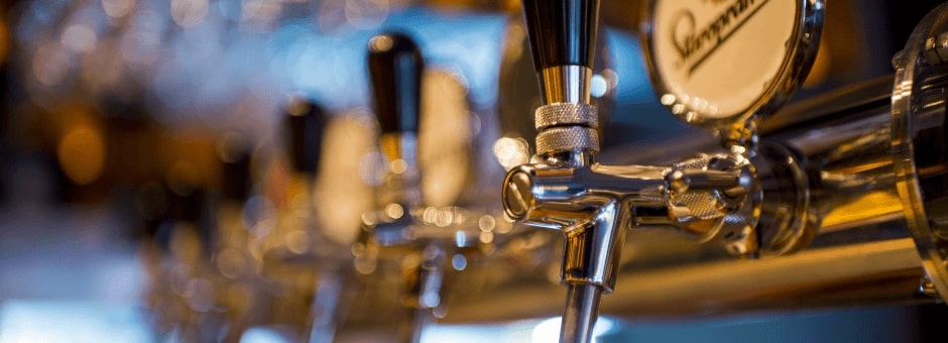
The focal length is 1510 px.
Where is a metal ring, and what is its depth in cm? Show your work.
Location: (567, 139)
Endpoints: (537, 141), (598, 137)
Size in pixels = sqrt((598 - 537)^2 + (141 - 137)^2) = 61 px
True size: about 2.7 cm
Distance = focal length * true size / size in pixels = 1510 * 2.7 / 61 = 66.8 cm
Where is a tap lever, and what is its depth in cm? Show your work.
Location: (395, 81)
Endpoints: (391, 32), (400, 132)
Size in pixels = sqrt((400 - 391)^2 + (132 - 32)^2) = 100 px
True size: about 5.9 cm
Distance = focal length * true size / size in pixels = 1510 * 5.9 / 100 = 89.1 cm
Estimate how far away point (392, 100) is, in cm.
89.9
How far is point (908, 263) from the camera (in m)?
0.691
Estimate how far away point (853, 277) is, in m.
0.720
